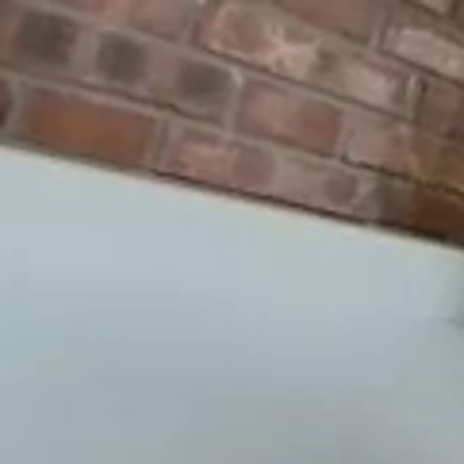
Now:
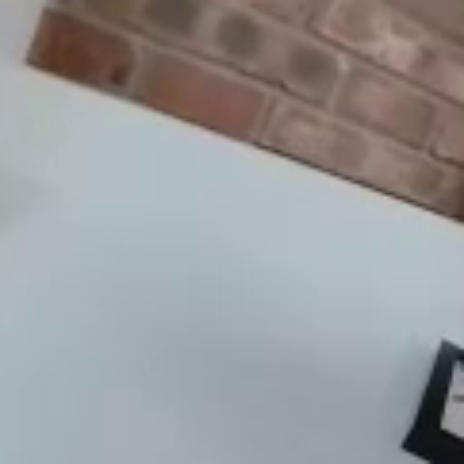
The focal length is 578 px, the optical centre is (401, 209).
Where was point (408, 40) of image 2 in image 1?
[304, 44]
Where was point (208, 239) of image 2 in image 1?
[107, 282]
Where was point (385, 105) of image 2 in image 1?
[287, 115]
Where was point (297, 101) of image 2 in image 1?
[191, 122]
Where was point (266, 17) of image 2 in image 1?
[147, 36]
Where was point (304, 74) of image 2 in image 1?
[196, 93]
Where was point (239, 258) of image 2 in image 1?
[140, 300]
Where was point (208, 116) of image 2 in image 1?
[98, 148]
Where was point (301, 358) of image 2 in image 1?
[205, 408]
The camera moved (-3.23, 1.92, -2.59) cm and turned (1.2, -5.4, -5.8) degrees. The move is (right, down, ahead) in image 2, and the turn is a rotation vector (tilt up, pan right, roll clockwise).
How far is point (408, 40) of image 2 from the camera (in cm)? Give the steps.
Same point in image 1: (304, 44)
Lens distortion: too large to triangulate
Depth by eye ≈ 56.9 cm
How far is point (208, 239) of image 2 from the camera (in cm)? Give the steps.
Same point in image 1: (107, 282)
Lens distortion: too large to triangulate
Depth by eye ≈ 45.3 cm
